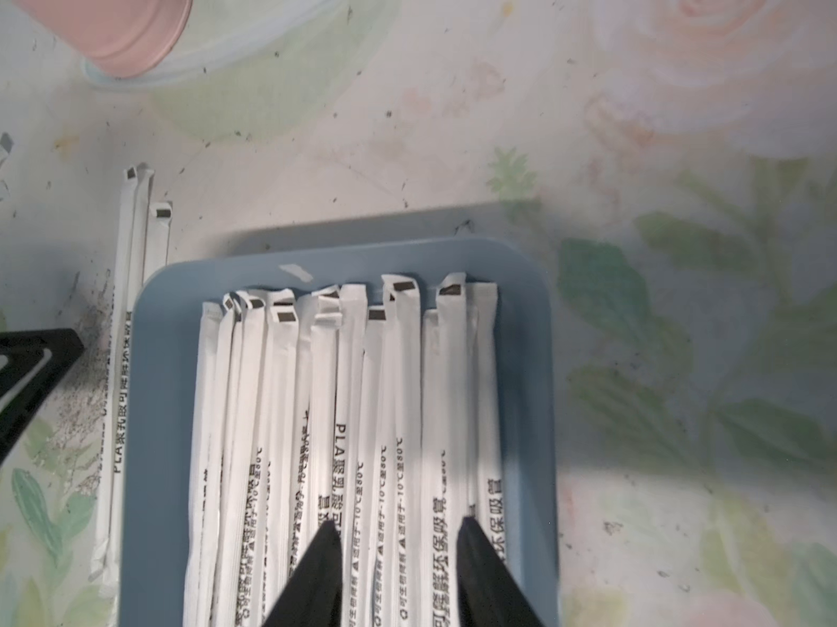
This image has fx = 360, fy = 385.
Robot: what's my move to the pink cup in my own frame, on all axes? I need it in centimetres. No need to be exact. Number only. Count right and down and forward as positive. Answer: -16, -14, +20
